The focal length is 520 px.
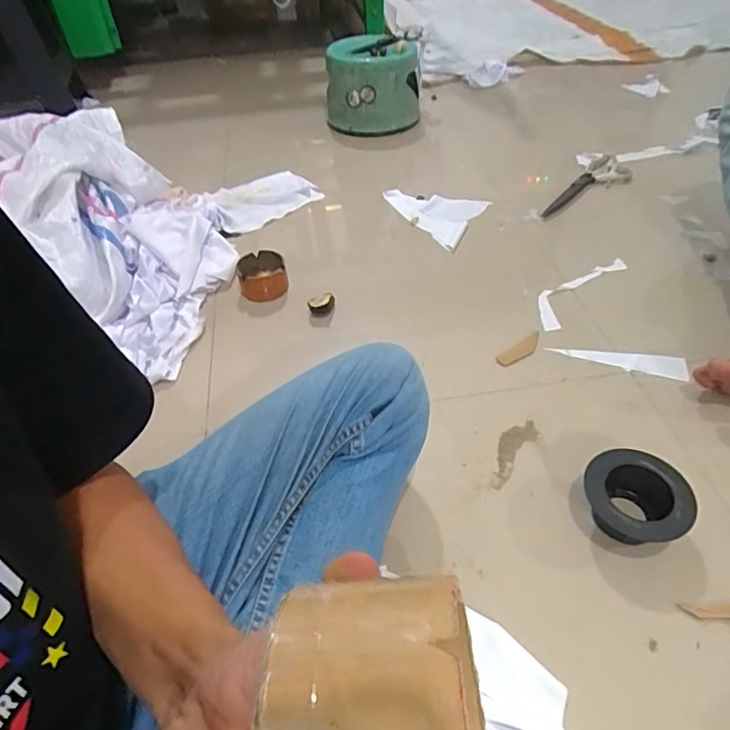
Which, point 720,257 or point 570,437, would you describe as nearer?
point 570,437

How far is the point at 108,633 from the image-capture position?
0.989ft

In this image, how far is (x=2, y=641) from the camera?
26.6cm

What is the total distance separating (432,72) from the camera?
179.8 centimetres

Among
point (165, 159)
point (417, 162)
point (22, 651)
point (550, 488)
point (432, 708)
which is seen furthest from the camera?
point (165, 159)

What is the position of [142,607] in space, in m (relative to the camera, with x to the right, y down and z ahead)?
(-0.126, 0.138, 0.298)

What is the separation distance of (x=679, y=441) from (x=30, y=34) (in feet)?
5.889

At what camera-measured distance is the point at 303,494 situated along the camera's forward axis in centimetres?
47.0

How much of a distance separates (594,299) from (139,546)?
2.632ft

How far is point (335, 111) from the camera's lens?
1.426 m

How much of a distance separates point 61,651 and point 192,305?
0.663m

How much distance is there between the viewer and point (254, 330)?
88.3 centimetres

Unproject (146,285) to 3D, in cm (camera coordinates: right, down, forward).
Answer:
(-36.5, -13.3, 87.4)

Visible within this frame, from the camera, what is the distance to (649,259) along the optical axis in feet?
3.424

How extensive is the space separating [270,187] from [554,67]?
49.01 inches

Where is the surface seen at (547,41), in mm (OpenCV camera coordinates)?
(720, -1274, 2060)

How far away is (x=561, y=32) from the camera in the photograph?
2.051 meters

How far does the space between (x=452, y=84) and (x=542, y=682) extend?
1.727 metres

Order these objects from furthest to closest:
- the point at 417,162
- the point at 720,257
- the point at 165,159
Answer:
the point at 165,159, the point at 417,162, the point at 720,257

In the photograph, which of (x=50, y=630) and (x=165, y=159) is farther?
(x=165, y=159)

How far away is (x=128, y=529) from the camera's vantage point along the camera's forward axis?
1.131 ft

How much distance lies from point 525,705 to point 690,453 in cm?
37.9

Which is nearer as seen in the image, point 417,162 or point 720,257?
point 720,257
